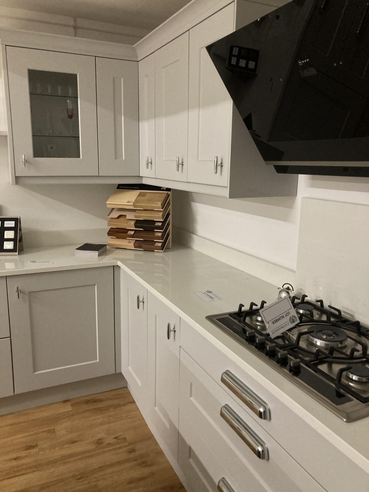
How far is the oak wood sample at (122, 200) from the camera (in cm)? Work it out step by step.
Endpoints: (106, 206), (139, 191)
Real size ≈ 23.7 cm
Size in the image = √((139 - 106)² + (206 - 191)²) = 36 px
Focal length ≈ 400 px
Depth = focal length × real size / size in the image = 400 × 23.7 / 36 = 263.3 cm
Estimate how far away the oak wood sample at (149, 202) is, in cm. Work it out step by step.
Endpoints: (134, 200), (166, 201)
Real size ≈ 20.5 cm
Size in the image = √((166 - 134)² + (201 - 200)²) = 32 px
Depth = focal length × real size / size in the image = 400 × 20.5 / 32 = 256.2 cm
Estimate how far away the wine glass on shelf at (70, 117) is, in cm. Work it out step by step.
Endpoints: (70, 98), (70, 134)
Real size ≈ 21.0 cm
Size in the image = 134 - 98 = 36 px
Depth = focal length × real size / size in the image = 400 × 21.0 / 36 = 233.3 cm
